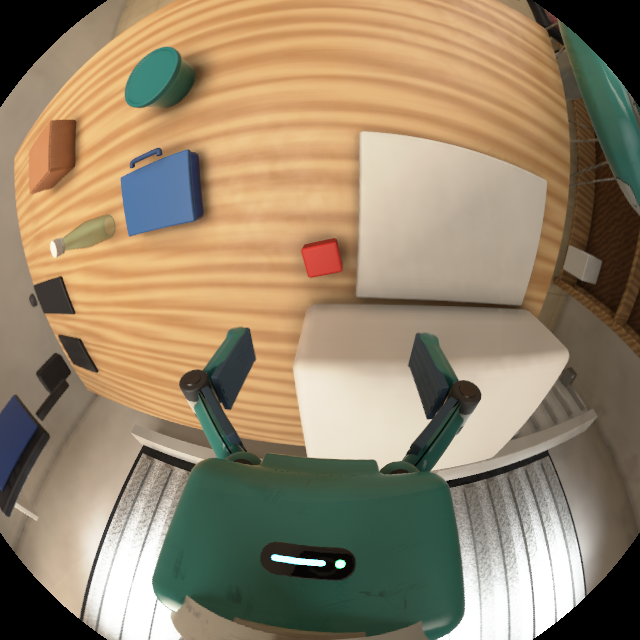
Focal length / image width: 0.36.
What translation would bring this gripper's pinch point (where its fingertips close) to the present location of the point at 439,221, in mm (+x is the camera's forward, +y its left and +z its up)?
(111, -143, 140)

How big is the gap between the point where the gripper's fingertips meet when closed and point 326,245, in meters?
0.164

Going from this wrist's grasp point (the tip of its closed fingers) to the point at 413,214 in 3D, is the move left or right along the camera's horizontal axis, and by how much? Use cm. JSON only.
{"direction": "right", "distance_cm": 10.7}

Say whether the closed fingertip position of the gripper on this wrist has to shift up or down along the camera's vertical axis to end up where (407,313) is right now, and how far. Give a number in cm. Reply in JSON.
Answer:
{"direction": "up", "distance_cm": 2.4}

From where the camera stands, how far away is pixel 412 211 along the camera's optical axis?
0.804 ft

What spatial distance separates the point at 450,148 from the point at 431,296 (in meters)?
0.205

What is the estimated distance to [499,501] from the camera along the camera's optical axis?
459 mm

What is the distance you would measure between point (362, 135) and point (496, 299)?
0.305 metres

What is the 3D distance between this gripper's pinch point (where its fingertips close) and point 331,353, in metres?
0.096

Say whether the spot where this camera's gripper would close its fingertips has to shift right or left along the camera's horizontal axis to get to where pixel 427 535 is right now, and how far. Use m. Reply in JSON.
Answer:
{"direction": "right", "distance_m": 0.016}

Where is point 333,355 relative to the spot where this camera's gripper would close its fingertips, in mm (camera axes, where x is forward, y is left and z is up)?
(92, -6, -19)

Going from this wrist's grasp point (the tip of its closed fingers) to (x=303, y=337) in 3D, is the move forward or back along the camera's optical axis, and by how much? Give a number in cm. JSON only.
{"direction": "forward", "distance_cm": 12.3}

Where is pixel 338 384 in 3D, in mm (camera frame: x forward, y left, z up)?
(223, -18, -64)

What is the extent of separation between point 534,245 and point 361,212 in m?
0.284

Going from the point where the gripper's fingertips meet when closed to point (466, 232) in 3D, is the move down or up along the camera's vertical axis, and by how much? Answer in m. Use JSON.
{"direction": "up", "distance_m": 0.131}

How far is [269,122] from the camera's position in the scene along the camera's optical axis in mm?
206

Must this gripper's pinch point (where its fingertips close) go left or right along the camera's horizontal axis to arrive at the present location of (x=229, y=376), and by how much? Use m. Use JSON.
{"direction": "left", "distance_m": 0.052}

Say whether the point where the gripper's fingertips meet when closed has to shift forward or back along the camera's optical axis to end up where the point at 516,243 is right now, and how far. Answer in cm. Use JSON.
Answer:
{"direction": "forward", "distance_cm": 10.6}

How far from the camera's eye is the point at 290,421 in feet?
1.643

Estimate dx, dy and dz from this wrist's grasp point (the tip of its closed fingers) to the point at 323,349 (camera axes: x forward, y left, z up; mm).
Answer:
(100, 3, -14)
